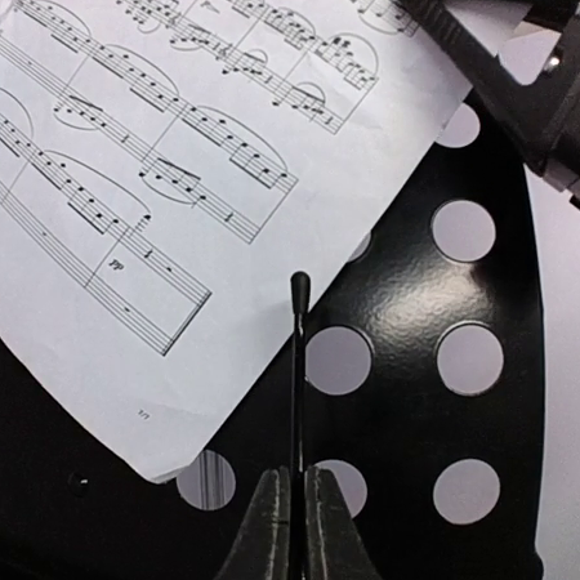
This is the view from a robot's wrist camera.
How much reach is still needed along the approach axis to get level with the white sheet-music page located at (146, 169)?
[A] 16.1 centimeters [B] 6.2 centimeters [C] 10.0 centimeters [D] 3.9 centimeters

[C]

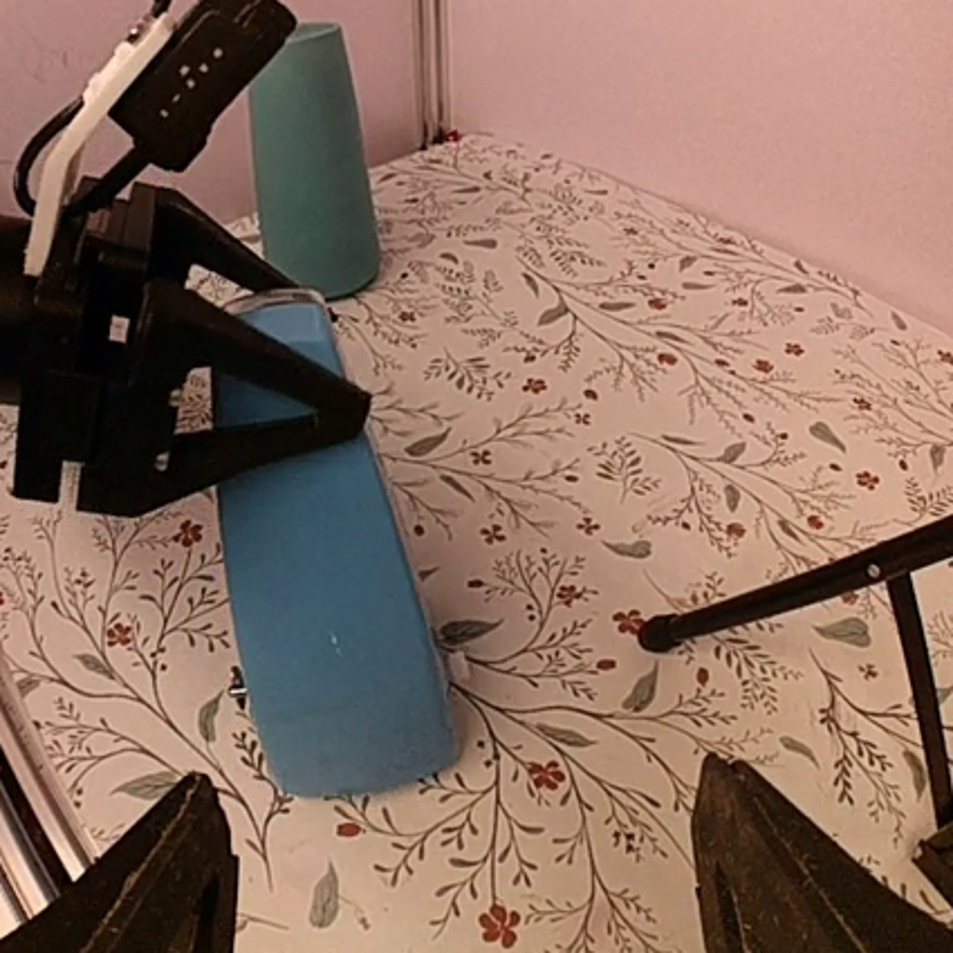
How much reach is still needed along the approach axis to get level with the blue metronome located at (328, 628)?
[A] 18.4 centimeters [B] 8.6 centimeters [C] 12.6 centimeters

[C]

